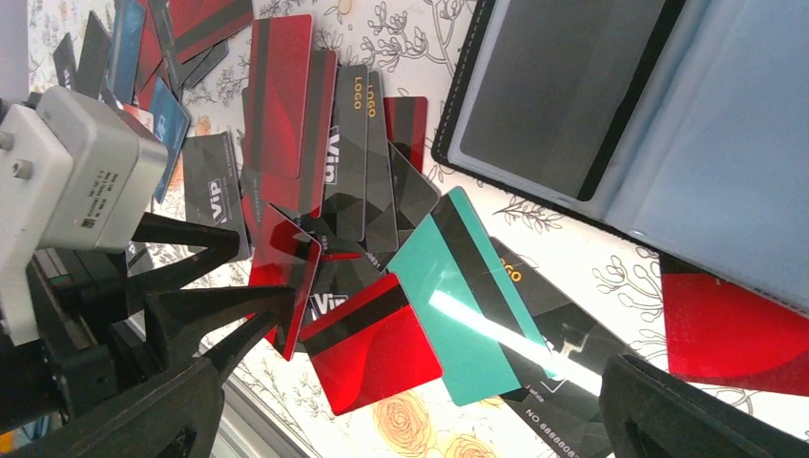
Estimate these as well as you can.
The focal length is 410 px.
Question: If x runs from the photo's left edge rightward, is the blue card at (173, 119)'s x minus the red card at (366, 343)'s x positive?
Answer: no

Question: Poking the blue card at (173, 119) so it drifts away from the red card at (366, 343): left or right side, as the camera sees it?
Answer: right

